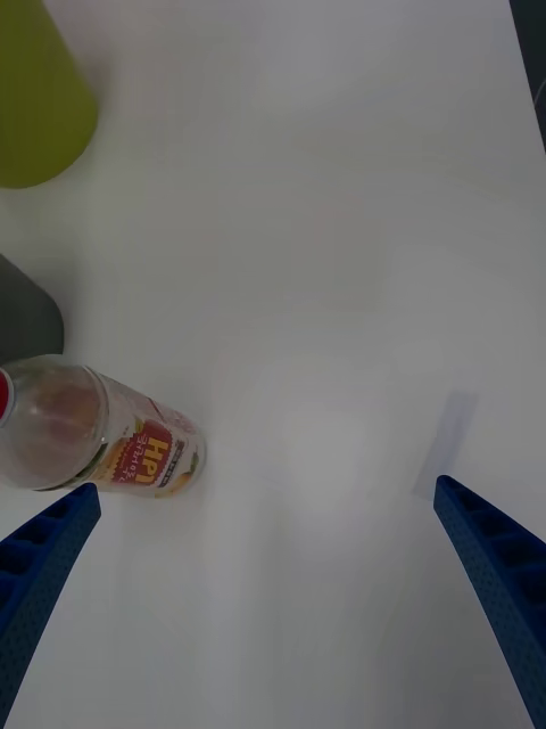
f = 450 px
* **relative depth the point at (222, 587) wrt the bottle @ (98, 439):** 10.6 cm
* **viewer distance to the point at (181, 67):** 47.5 cm
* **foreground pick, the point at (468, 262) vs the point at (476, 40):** the point at (468, 262)
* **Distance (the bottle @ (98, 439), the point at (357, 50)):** 43.6 cm
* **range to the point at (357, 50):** 42.9 cm
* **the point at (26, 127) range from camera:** 41.3 cm
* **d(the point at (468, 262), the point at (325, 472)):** 19.6 cm
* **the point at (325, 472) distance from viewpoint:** 32.7 cm
